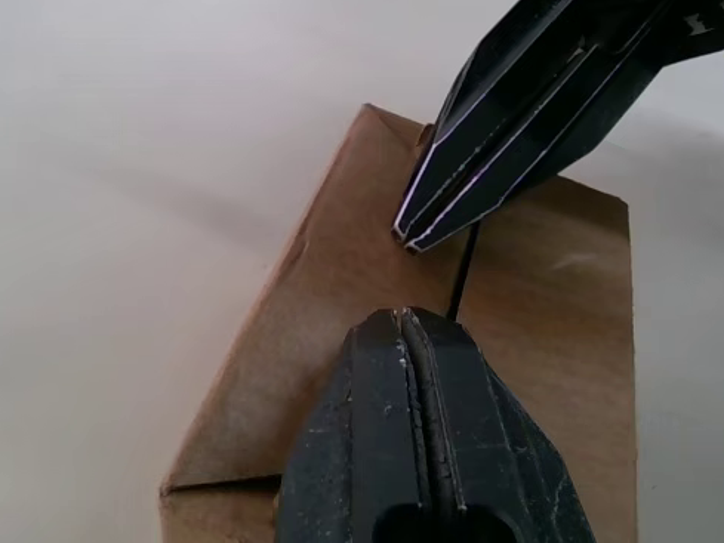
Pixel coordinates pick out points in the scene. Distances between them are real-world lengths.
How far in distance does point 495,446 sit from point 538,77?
0.272 feet

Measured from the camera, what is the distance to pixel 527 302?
11.5cm

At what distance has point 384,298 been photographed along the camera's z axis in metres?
0.11

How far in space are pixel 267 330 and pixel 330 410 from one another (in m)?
0.03

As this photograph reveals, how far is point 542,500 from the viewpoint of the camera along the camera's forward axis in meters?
0.06

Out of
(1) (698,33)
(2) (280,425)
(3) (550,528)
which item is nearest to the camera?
(3) (550,528)

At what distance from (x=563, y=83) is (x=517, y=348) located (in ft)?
0.18

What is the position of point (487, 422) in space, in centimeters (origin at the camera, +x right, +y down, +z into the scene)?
(1.4, 1.7, 6.5)

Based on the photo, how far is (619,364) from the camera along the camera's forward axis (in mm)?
111

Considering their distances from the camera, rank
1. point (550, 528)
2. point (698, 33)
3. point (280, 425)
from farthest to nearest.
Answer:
1. point (698, 33)
2. point (280, 425)
3. point (550, 528)

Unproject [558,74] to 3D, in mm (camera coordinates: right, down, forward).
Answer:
(40, -40, 118)

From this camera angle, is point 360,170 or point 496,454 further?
point 360,170

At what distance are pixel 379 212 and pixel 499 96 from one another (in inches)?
1.29

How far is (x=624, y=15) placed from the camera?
0.12m

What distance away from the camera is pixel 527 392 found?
104mm

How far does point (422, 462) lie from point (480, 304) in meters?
0.06

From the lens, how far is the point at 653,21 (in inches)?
4.79

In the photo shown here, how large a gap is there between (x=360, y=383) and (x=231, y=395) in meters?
0.03

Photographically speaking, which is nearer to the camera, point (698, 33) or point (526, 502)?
point (526, 502)

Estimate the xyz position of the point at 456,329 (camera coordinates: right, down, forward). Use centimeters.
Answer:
(1.3, 0.8, 8.2)

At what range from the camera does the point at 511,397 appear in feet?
0.23

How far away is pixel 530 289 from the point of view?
0.12 meters

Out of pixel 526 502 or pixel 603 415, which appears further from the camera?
pixel 603 415
